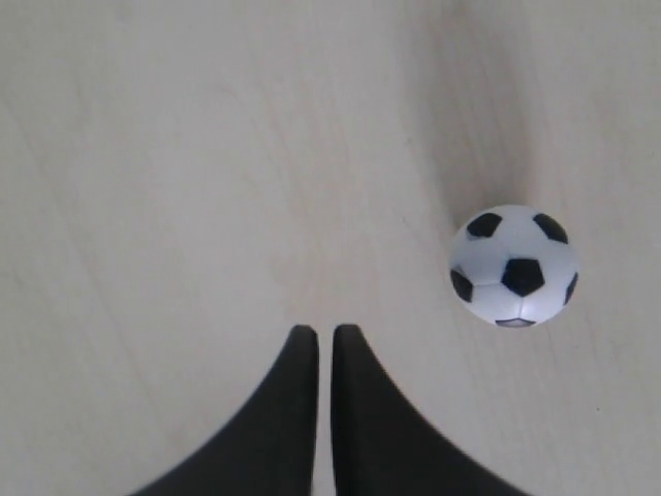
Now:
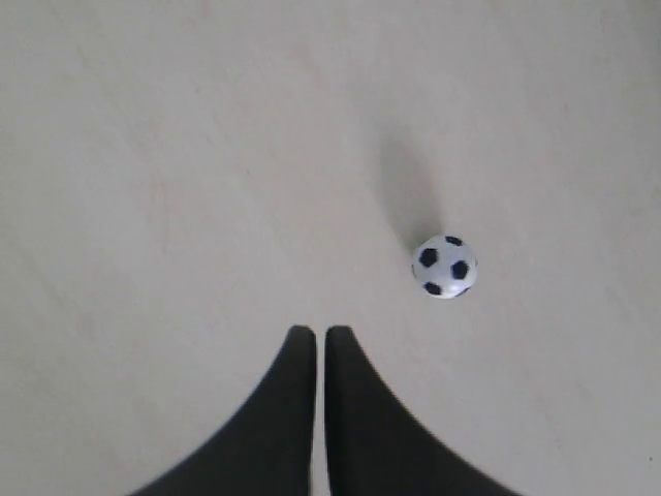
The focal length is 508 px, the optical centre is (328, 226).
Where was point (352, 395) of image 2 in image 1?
on the gripper
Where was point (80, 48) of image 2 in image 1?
[246, 51]
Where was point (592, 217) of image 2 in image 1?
out of view
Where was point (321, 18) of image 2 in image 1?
[655, 51]
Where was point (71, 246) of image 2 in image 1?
[178, 330]
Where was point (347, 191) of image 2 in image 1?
[613, 350]
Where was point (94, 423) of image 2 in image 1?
out of view
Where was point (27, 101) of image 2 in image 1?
[159, 119]
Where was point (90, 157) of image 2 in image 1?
[227, 214]
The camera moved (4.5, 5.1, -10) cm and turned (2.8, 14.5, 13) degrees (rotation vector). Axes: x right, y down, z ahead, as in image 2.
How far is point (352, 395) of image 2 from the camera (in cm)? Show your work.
Same point in image 1: it moves with the camera, so can't triangulate
Estimated depth ≈ 8.5 cm
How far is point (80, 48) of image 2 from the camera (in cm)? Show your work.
Same point in image 1: (246, 51)
Lens distortion: small
With the camera's turn undone = (246, 51) rotated by (-2.8, -14.5, -13) degrees = (70, 104)
Parallax in y = 104 - 48 = 56 px
Pixels from centre = 104 - 226 = -122 px
Depth = (focal length · move down - pixels from centre · move ahead) / parallax = (508 · 5.1 - (-122) · (-10)) / 56 = (2590.8 - 1220) / 56 = 1370.8 / 56 = 24.5 cm
